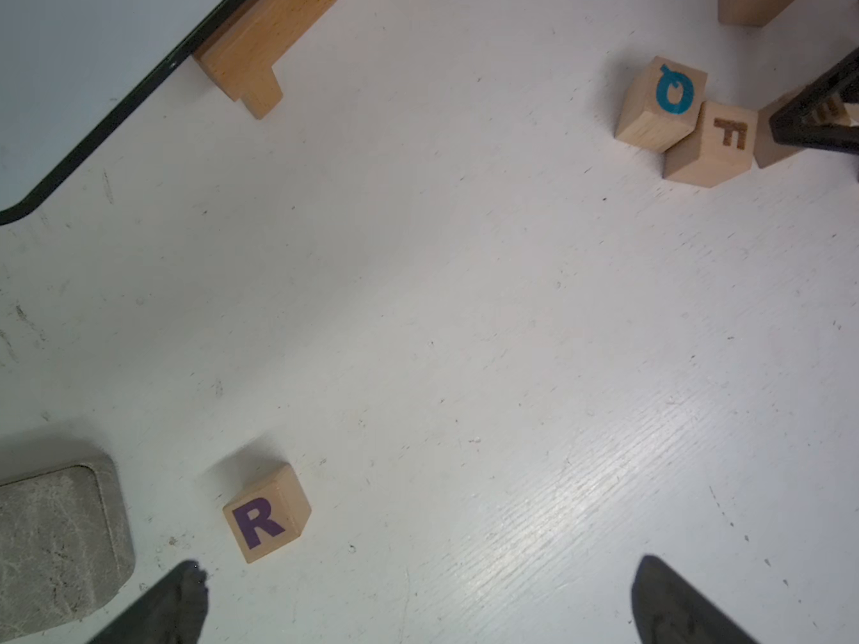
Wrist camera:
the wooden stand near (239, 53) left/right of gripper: left
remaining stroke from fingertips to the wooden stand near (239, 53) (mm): 154
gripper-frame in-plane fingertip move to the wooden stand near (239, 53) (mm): 78 left; 106 up
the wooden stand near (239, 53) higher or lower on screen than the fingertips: higher
